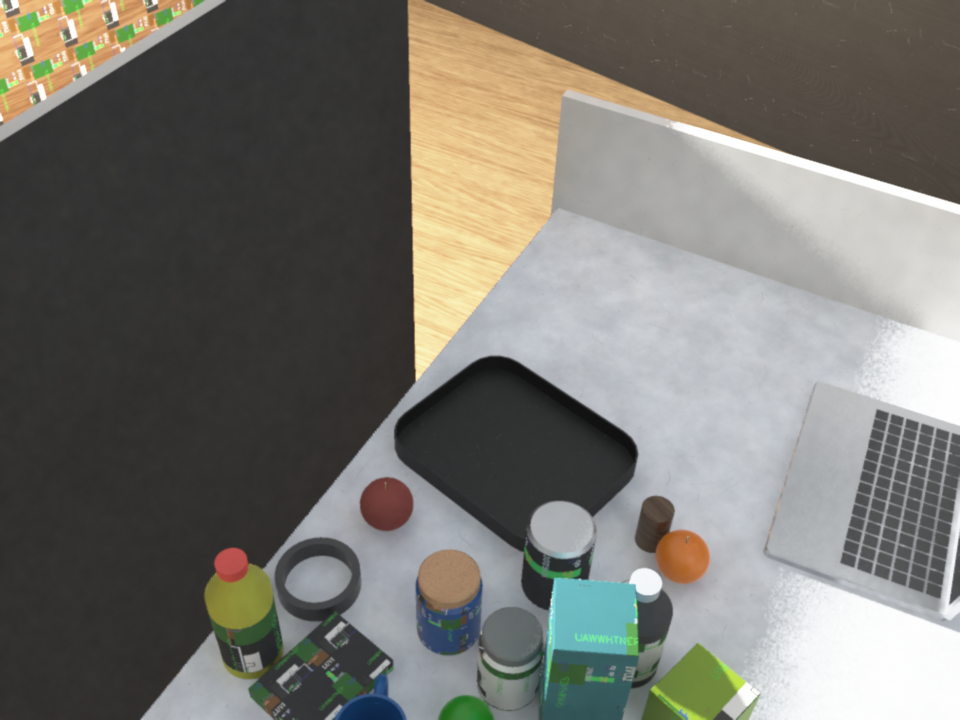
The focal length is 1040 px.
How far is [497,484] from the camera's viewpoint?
49.70 inches

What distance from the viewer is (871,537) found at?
121.0 centimetres

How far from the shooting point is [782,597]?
45.83 inches

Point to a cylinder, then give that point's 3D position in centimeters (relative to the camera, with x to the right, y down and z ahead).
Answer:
(653, 522), at (19.4, 18.2, 116.1)

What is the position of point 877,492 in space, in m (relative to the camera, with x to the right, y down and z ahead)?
(0.482, 0.161, 1.258)

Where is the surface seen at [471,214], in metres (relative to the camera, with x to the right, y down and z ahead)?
(-0.026, -0.442, 3.155)

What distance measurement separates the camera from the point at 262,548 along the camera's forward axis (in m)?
1.805

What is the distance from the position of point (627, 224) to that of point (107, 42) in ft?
8.311

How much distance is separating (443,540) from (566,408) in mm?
260

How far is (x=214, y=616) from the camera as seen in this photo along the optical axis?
1.001m

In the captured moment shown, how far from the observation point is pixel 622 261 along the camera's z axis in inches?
62.11

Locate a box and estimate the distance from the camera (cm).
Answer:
[321, 673], 106.1 cm

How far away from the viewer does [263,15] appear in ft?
4.201

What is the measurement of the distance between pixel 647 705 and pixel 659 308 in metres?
0.642

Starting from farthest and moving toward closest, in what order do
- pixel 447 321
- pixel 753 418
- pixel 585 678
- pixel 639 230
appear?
pixel 447 321
pixel 639 230
pixel 753 418
pixel 585 678

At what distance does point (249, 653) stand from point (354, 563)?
16.0 centimetres

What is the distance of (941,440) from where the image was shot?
1321 millimetres

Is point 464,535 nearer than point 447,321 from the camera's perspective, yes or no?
Yes

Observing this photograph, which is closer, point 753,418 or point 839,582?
point 839,582
